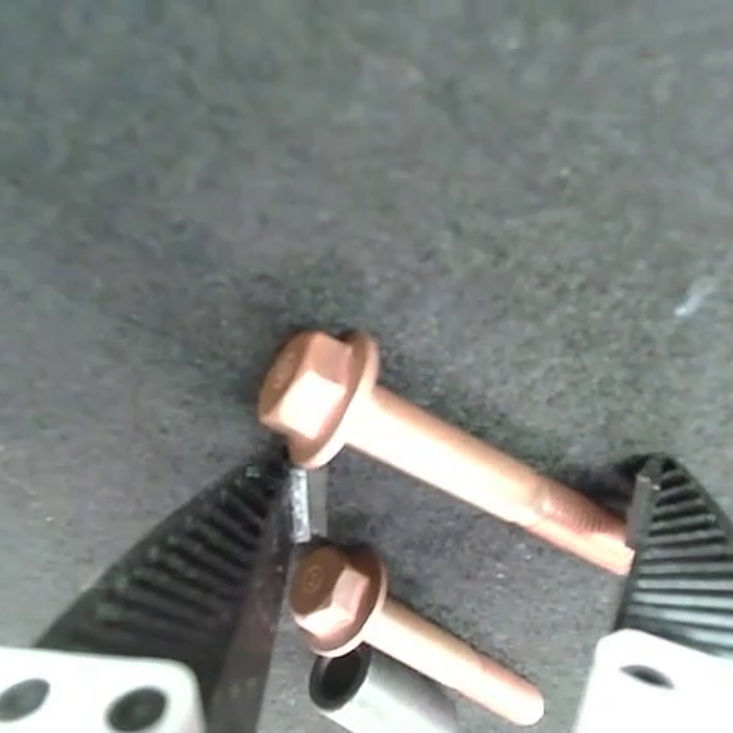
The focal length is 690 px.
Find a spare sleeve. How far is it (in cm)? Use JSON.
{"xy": [362, 695], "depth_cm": 15.3}
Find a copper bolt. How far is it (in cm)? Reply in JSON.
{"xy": [422, 445], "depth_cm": 11.4}
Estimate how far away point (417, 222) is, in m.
0.11
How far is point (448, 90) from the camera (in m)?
0.10
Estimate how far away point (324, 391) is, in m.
0.11
